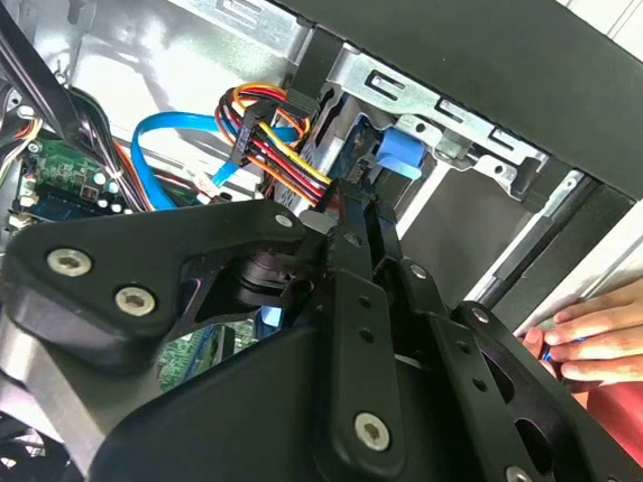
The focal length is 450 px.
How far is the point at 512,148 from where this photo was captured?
14.9 cm

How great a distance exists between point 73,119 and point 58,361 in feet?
0.518

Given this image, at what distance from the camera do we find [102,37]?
27.2 cm

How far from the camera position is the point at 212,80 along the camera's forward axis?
29.2 centimetres

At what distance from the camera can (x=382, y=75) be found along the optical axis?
13.3cm

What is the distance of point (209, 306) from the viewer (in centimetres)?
10.8

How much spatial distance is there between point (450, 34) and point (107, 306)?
0.370 feet

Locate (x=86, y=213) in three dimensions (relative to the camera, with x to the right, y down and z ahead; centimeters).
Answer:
(-16.0, -1.9, 30.4)

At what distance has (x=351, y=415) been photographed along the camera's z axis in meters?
0.064

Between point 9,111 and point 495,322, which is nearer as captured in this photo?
point 495,322

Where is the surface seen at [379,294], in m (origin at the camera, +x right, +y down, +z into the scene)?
(0.013, 0.012, 0.097)

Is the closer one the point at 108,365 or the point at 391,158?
the point at 108,365

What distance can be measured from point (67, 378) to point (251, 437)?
2.8 centimetres

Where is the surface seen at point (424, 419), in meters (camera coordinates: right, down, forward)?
(0.018, 0.032, 0.079)

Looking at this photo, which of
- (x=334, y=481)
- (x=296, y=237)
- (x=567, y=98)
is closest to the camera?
(x=334, y=481)

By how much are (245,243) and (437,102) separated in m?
0.080

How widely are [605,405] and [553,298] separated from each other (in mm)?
293

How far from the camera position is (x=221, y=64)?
287 millimetres

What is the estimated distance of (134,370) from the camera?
6.9 centimetres

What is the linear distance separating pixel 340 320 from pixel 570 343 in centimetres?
40.2

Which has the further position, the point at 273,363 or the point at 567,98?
the point at 567,98

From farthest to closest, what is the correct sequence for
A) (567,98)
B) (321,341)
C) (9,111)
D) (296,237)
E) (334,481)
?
(9,111), (567,98), (296,237), (321,341), (334,481)

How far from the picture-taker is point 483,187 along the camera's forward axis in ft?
0.772
